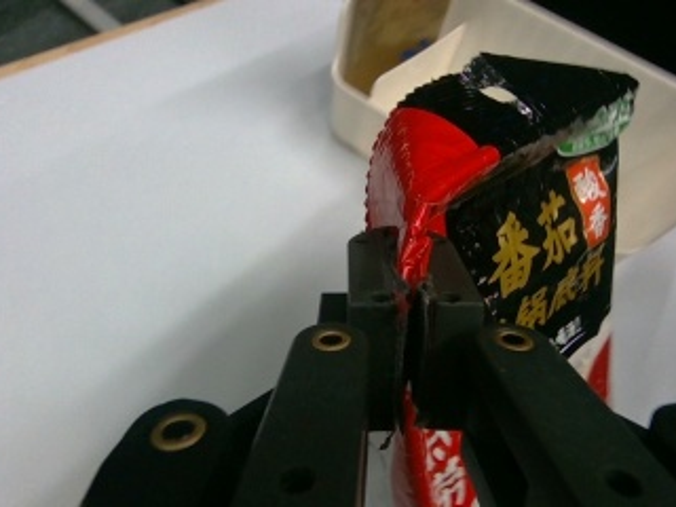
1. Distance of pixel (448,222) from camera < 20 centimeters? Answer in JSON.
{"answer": true}
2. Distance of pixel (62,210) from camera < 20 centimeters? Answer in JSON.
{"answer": false}
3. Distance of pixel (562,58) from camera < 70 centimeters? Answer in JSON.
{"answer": true}
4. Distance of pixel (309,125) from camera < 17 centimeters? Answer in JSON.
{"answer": false}
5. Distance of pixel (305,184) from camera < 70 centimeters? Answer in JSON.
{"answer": true}
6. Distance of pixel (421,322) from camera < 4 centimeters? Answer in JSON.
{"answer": false}
